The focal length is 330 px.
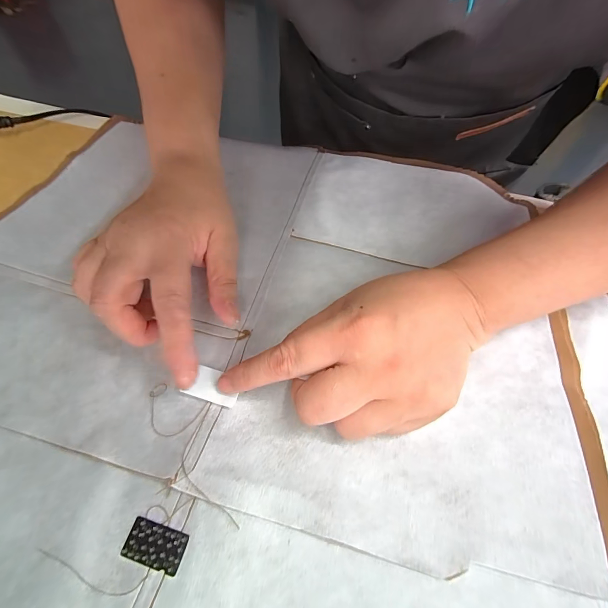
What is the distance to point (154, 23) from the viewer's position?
0.834 feet

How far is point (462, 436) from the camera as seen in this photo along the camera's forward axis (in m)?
0.186

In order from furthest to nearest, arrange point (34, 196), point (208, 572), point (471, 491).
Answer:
point (34, 196)
point (471, 491)
point (208, 572)

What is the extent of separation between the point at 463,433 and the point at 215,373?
0.148 metres

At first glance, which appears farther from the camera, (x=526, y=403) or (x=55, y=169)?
(x=55, y=169)

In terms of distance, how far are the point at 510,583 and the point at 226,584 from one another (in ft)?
0.422

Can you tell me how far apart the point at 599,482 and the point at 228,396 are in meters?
0.201

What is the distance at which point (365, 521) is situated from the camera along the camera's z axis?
0.158 m

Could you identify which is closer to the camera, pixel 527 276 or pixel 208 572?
pixel 208 572

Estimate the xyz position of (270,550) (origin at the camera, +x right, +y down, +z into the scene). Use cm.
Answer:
(-1.6, 11.5, 15.3)

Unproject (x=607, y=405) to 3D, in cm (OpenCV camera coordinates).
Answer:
(18.6, 6.2, 20.1)

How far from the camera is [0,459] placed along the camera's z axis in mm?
174

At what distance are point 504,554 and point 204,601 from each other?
0.139 m

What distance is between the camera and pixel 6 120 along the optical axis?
0.997ft

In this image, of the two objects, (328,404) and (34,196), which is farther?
(34,196)

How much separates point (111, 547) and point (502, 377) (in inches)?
9.06

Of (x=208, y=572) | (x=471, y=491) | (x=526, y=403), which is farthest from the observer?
(x=526, y=403)

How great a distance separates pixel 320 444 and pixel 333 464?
0.038 ft

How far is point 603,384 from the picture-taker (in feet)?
0.683

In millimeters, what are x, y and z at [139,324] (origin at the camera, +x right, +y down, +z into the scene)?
(-95, 12, 189)

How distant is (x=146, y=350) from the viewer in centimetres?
20.7

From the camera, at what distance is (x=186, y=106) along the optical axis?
0.238 meters

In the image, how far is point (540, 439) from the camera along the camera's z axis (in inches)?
7.17
